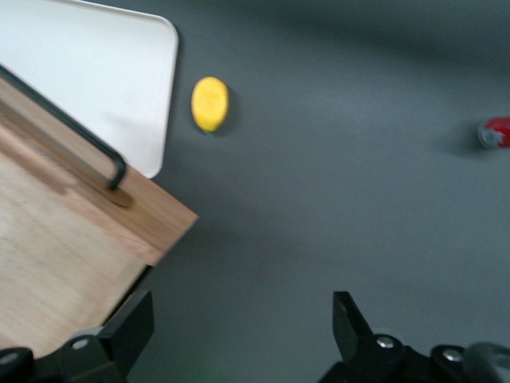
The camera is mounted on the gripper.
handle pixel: <79, 128>
